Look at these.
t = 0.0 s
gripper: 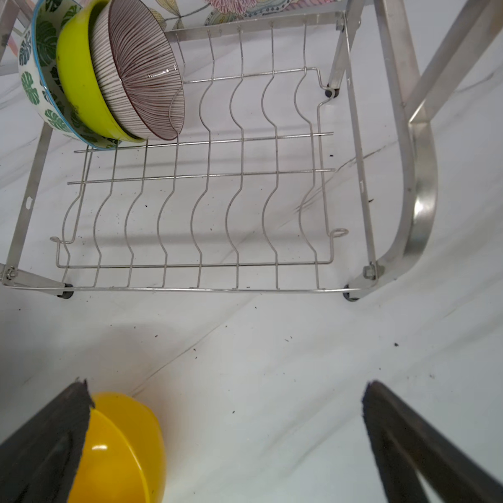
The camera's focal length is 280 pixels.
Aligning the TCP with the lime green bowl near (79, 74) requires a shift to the left.
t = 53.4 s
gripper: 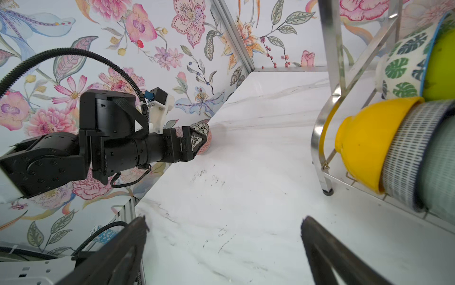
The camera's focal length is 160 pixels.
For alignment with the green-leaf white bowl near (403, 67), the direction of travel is right.
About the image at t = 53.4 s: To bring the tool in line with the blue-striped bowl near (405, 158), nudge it right.
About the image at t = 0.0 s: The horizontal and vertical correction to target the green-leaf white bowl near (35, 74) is 14.5cm left and 9.6cm up.
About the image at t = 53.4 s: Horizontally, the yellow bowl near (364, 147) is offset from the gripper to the right.
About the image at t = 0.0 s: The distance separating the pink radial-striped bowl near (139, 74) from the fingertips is 30.7cm.
